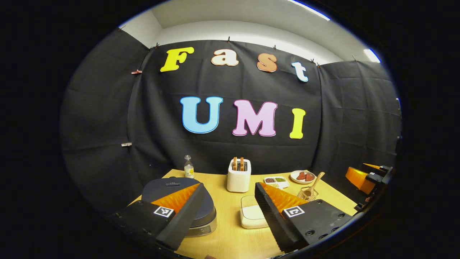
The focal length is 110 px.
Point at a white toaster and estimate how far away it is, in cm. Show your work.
Location: (239, 176)
Endpoints: (227, 174), (250, 176)
Apparent span = √((250 − 227)² + (176 − 174)²) = 23 px
Real span ≈ 12.1 cm
Depth = focal length × real span / apparent span = 110 × 12.1 / 23 = 57.9 cm
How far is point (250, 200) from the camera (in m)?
0.405
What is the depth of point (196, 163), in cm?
85.6
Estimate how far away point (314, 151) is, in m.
0.868
